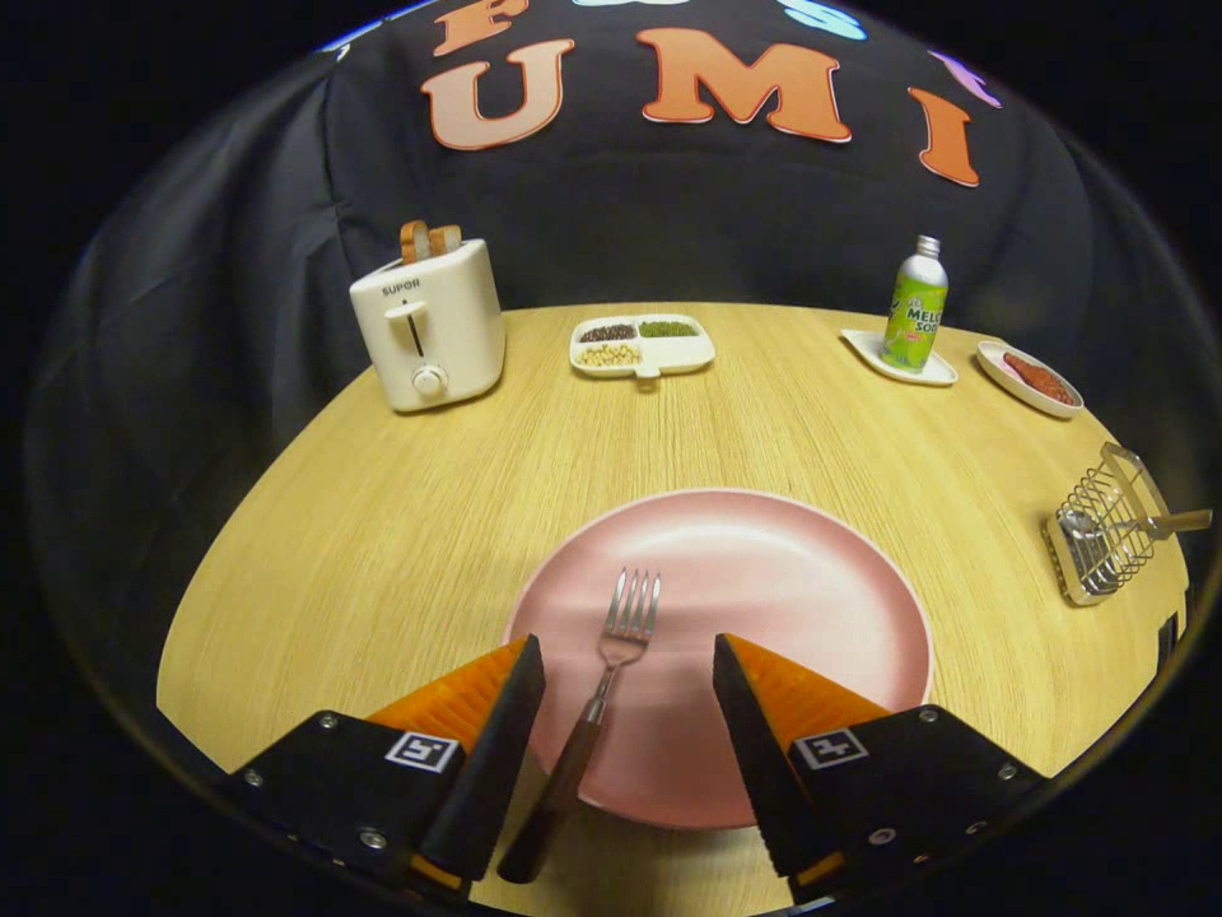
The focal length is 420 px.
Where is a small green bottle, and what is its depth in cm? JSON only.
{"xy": [920, 278], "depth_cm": 32.8}
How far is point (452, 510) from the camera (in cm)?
28.3
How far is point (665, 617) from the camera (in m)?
0.21
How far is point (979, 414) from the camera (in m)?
0.35
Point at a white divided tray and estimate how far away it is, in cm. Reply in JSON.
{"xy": [672, 354], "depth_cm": 43.2}
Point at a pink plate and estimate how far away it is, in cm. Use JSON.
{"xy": [774, 575], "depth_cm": 22.0}
